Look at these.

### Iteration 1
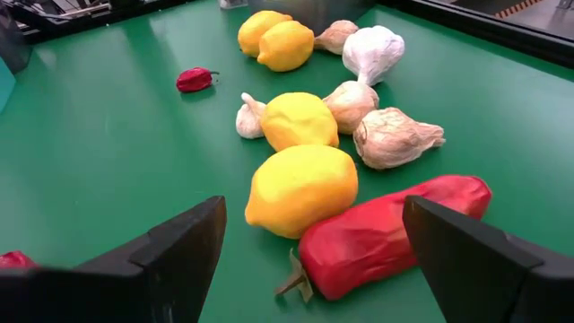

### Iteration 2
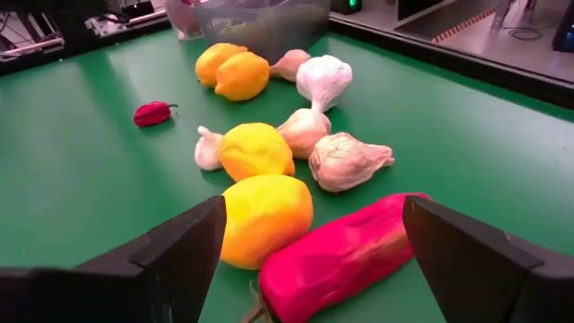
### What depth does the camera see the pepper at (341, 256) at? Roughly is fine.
16cm

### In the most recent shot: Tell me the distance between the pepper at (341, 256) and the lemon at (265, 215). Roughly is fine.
5cm

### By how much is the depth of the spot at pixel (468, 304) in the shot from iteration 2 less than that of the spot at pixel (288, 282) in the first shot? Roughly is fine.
8cm

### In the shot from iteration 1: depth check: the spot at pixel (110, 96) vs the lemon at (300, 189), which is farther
the spot at pixel (110, 96)

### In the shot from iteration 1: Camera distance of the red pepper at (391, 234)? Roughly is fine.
15cm

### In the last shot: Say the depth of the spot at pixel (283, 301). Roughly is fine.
15cm

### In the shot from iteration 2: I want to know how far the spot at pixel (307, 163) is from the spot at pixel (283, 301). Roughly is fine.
13cm

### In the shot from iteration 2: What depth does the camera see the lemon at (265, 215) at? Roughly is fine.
16cm

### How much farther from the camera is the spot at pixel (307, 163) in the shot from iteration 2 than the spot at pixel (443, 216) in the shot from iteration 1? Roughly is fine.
17cm

